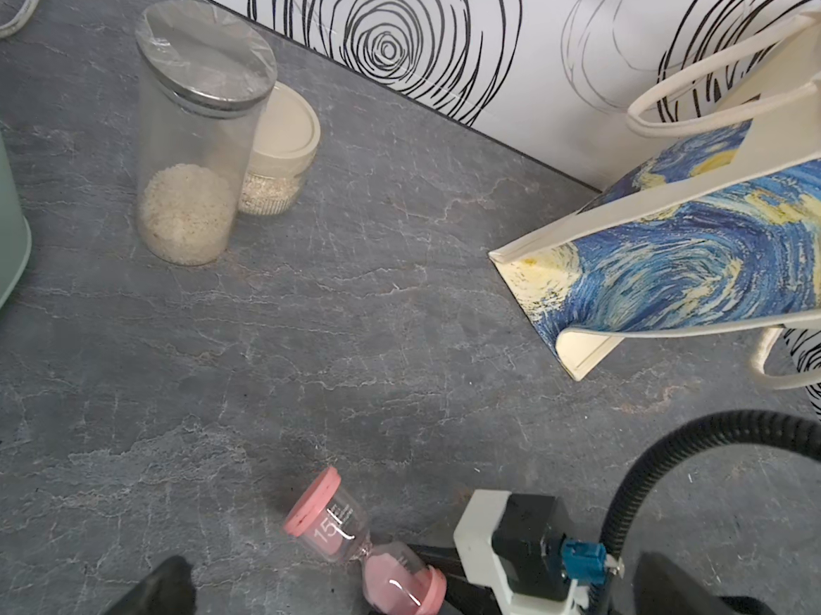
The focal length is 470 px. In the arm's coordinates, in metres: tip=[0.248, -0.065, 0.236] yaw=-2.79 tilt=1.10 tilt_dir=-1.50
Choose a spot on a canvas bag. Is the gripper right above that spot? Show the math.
Canvas bag: pixel (762, 229)
Where the gripper would land: (220, 600)
Gap right in the picture ≈ 0.329 m
Gap up in the picture ≈ 0.235 m
Picture right, in the arm's axes = (cos(yaw), sin(yaw)) = (cos(-2.79), sin(-2.79)) = (-0.939, -0.344)
Picture up, in the arm's axes = (-sin(yaw), cos(yaw)) = (0.344, -0.939)
Move = gap right × picture right + gap up × picture up = 0.329 × (-0.939, -0.344) + 0.235 × (0.344, -0.939) = (-0.228, -0.334) m
New position = tip + move = (0.248, -0.065) + (-0.228, -0.334) = (0.020, -0.399) m
Length of the move = √((-0.228)² + (-0.334)²) = 0.404 m
Lined up (within 0.02 m)? 0.404 ≥ 0.02, so no
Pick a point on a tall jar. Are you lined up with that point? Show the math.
Tall jar: pixel (208, 62)
Where the gripper would land: (220, 600)
Gap right in the picture ≈ -0.075 m
Gap up in the picture ≈ 0.221 m
Picture right, in the arm's axes = (cos(yaw), sin(yaw)) = (cos(-2.79), sin(-2.79)) = (-0.939, -0.344)
Picture up, in the arm's axes = (-sin(yaw), cos(yaw)) = (0.344, -0.939)
Move = gap right × picture right + gap up × picture up = -0.075 × (-0.939, -0.344) + 0.221 × (0.344, -0.939) = (0.146, -0.182) m
New position = tip + move = (0.248, -0.065) + (0.146, -0.182) = (0.394, -0.247) m
Length of the move = √(0.146² + (-0.182)²) = 0.233 m
Lined up (within 0.02 m)? 0.233 ≥ 0.02, so no
